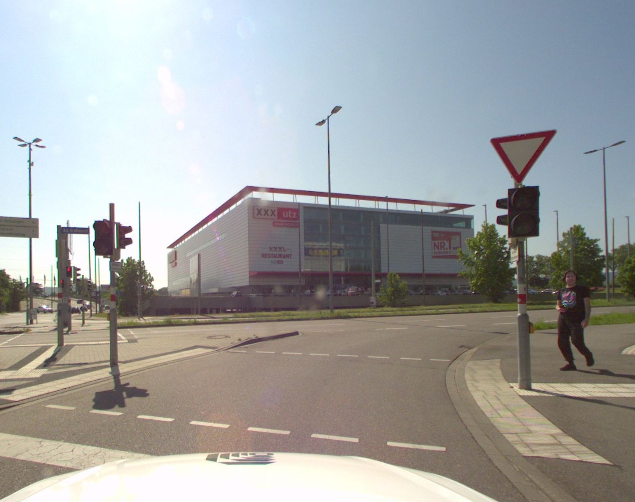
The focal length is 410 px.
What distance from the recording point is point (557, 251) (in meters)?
68.8

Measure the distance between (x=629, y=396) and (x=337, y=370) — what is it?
4177 millimetres

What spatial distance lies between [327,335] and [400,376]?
649 cm

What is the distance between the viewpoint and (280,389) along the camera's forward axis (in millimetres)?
6365

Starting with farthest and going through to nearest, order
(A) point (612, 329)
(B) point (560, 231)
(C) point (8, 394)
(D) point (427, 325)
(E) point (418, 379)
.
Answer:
1. (B) point (560, 231)
2. (D) point (427, 325)
3. (A) point (612, 329)
4. (E) point (418, 379)
5. (C) point (8, 394)

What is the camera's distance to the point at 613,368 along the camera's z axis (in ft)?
27.2

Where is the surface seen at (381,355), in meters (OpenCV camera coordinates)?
(1.42, 2.49, 10.17)

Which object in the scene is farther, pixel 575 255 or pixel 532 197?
pixel 575 255

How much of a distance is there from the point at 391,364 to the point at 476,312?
70.4 ft

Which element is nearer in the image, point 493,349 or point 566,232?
point 493,349

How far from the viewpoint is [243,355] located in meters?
9.81

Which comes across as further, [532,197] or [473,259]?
[473,259]

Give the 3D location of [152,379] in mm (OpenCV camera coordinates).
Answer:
(-2959, 2248, 6809)

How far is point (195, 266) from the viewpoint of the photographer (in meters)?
41.2

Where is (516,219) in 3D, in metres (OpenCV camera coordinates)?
(2.87, -0.41, 7.04)

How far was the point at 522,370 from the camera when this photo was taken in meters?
8.37

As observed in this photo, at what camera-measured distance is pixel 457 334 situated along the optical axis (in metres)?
14.9

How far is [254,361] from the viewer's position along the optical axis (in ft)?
29.8

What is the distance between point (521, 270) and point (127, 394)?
57.6m

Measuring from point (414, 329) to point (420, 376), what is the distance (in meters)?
8.79

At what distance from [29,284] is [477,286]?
53.4 m

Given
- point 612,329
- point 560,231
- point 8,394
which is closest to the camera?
point 8,394

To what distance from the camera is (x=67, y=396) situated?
17.8 feet
